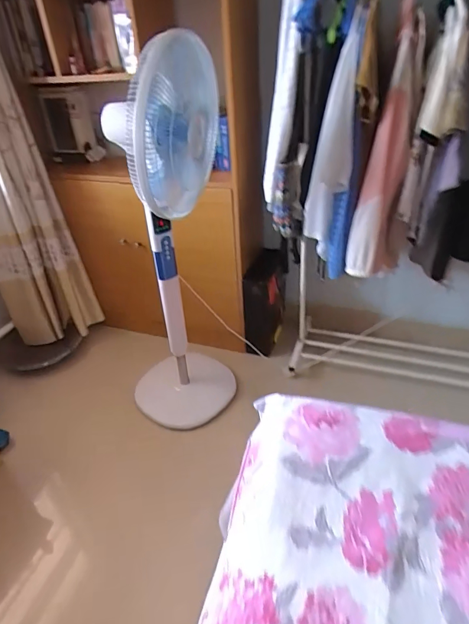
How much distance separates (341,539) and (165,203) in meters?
0.856

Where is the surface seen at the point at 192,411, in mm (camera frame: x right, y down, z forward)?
(-163, 385, 1523)

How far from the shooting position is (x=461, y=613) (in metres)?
0.594

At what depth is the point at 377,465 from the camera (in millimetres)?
786

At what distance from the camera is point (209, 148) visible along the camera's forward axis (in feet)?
3.607

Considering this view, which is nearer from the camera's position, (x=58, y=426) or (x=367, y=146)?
(x=367, y=146)

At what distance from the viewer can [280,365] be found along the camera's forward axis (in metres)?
1.704

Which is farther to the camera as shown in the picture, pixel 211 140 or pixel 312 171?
pixel 312 171

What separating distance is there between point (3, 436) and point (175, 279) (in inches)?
34.11

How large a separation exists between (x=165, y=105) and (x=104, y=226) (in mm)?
809

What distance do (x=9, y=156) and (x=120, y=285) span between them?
635 millimetres

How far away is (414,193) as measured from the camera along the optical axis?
1.093m

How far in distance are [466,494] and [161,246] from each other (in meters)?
0.976

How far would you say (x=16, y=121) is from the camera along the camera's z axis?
135.3cm

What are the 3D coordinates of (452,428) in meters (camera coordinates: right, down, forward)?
(0.469, 0.252, 0.854)

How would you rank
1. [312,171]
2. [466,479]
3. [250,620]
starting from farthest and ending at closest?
[312,171] > [466,479] > [250,620]

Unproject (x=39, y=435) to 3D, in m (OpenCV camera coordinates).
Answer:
(-1.009, 0.641, 2.050)

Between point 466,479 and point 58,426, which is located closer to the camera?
point 466,479

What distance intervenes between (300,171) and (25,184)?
991mm

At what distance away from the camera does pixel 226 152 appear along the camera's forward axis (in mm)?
1447

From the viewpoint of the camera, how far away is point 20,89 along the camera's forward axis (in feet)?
4.677

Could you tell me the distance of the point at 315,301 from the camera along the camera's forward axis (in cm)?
174.9

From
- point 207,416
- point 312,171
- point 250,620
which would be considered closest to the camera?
point 250,620
